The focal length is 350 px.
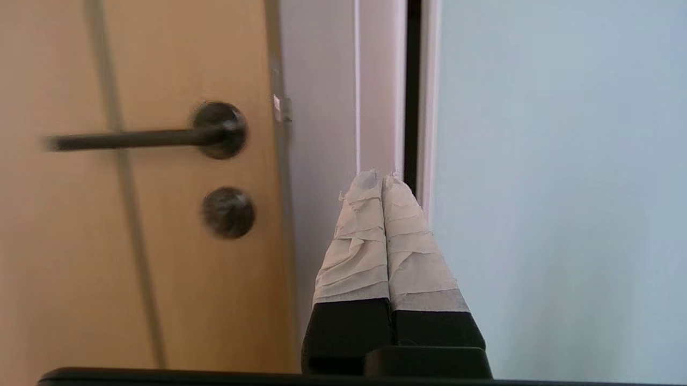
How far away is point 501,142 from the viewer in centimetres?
50.3

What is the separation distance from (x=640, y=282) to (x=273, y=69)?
60.2 cm

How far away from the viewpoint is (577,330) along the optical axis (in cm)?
55.3

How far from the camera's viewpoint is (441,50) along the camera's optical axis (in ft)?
1.62

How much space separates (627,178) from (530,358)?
0.32m

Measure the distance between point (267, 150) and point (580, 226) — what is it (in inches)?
18.15

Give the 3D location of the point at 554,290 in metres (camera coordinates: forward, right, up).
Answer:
(0.543, 0.324, -0.148)

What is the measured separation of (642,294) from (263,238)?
1.852ft

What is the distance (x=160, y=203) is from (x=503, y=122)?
46.5 cm

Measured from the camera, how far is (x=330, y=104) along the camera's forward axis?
48.0 cm

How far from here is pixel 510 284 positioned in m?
0.55

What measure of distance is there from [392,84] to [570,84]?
9.45 inches

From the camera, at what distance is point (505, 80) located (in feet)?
1.58

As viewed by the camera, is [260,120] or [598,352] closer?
[260,120]

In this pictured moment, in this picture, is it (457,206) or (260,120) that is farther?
(457,206)

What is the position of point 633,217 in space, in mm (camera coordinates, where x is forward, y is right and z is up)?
(499, 412, -31)

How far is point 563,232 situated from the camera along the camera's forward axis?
52.0 cm

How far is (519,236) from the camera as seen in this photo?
53.1 cm

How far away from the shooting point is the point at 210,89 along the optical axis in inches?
15.36

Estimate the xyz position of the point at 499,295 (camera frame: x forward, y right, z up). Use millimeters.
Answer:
(558, 244, -160)
